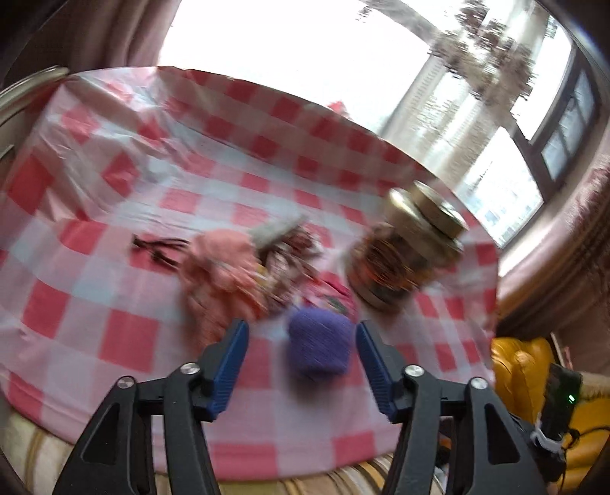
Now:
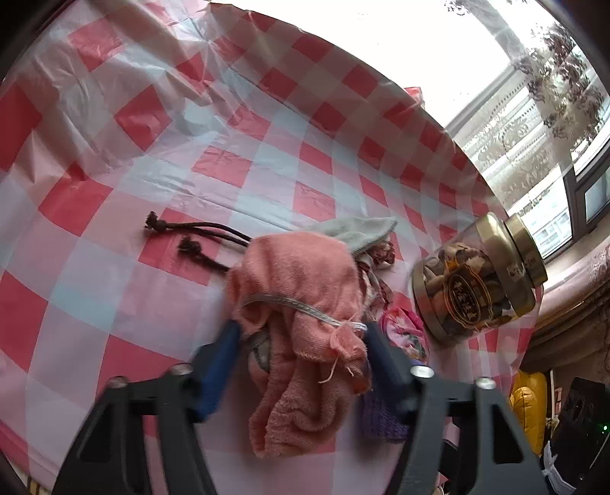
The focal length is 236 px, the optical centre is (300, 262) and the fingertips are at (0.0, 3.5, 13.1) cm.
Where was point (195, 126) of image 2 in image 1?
[158, 175]
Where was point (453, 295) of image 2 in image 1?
[372, 264]
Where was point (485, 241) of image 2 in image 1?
[386, 213]
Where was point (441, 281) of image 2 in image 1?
[362, 255]
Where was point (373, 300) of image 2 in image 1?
[295, 276]
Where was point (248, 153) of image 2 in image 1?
[199, 189]
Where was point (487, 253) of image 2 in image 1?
[390, 222]
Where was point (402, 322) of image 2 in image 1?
[324, 290]
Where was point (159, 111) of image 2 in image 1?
[131, 168]
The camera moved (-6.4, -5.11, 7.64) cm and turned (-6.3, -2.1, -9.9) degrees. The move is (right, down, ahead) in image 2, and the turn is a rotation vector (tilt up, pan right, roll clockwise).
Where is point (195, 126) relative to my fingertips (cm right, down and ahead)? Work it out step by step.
Match in image 1: (158, 175)
Lens distortion: too large to triangulate
Depth by eye ≈ 22.2 cm
Right of the camera ≈ -12.3 cm
Down from the camera ≈ -15.9 cm
Offset = (right, down, depth) − fingertips = (-12.3, -15.9, 22.2) − (0.0, 3.5, 13.1) = (-12.3, -19.4, 9.1) cm
Between the fingers? no
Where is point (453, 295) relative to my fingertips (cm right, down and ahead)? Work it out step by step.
Match in image 1: (372, 264)
Lens distortion: too large to triangulate
Depth by eye ≈ 22.2 cm
Right of the camera ≈ 17.1 cm
Down from the camera ≈ 3.7 cm
Offset = (right, down, depth) − fingertips = (17.1, 3.7, 22.2) − (0.0, 3.5, 13.1) = (17.1, 0.2, 9.1) cm
Between the fingers? no
